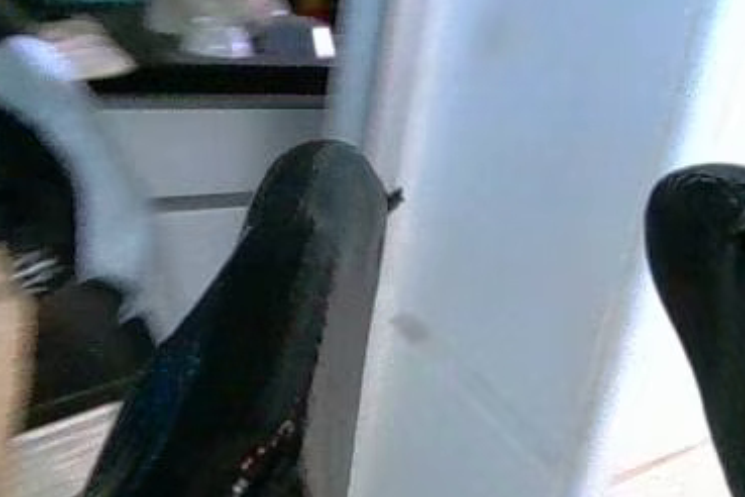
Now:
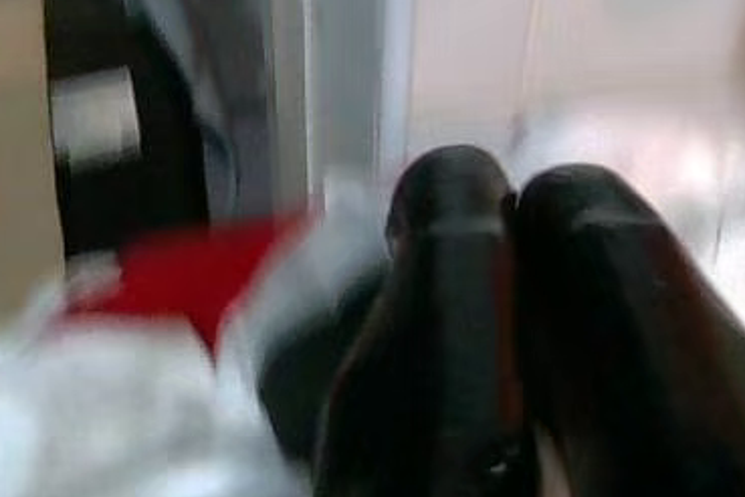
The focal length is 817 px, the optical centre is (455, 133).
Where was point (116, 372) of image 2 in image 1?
out of view
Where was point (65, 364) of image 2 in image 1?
out of view
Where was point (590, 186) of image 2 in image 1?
on the gripper
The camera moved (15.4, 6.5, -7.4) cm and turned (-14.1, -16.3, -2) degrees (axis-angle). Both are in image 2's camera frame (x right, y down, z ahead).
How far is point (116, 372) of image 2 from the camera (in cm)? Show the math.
Match in image 1: out of view, so can't triangulate
Depth by eye ≈ 25.1 cm
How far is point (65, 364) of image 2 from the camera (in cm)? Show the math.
Match in image 1: out of view, so can't triangulate
Depth by eye ≈ 24.9 cm
